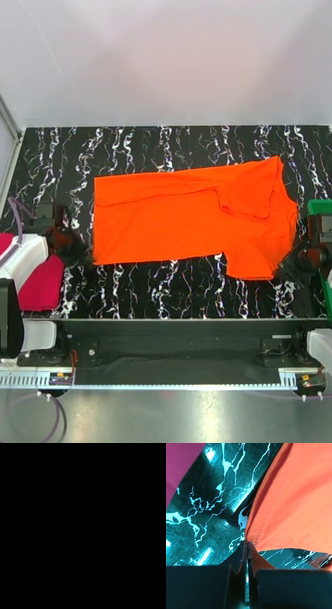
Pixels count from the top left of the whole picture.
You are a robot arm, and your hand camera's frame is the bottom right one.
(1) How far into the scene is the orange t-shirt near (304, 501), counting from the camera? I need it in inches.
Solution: 7 inches.
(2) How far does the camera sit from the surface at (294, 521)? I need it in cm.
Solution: 20 centimeters.
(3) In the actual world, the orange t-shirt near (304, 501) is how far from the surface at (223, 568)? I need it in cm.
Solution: 18 centimeters.
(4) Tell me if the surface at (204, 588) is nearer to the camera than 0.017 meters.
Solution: No.
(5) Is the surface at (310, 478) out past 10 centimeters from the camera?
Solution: Yes.
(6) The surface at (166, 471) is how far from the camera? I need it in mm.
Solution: 83 millimeters.
